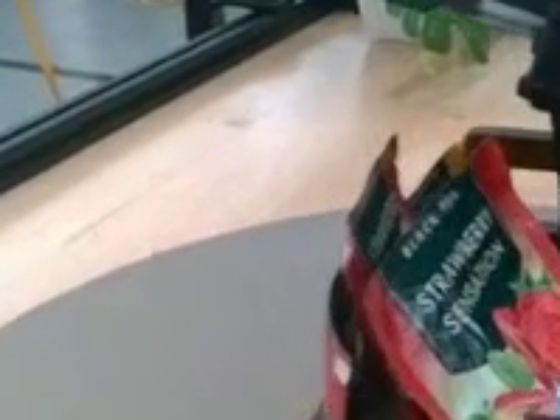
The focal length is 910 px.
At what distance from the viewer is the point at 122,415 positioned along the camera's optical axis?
28.2 centimetres

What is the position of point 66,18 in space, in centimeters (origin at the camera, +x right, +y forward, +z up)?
(-83.2, 371.4, 74.4)

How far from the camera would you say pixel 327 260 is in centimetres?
35.8

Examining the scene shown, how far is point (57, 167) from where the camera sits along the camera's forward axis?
46.6cm

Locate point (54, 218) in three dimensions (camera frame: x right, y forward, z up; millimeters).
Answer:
(-99, 413, -4)

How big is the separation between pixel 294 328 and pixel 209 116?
0.715ft

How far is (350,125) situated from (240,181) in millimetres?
81

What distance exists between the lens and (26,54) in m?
3.32

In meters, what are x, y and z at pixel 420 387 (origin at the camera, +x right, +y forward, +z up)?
(0.024, 0.152, -0.030)

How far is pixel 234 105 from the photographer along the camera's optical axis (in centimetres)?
52.2

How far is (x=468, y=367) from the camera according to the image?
15.3cm

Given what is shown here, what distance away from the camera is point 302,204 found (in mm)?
405

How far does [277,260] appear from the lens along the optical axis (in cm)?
36.1

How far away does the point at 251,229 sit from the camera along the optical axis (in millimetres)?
388
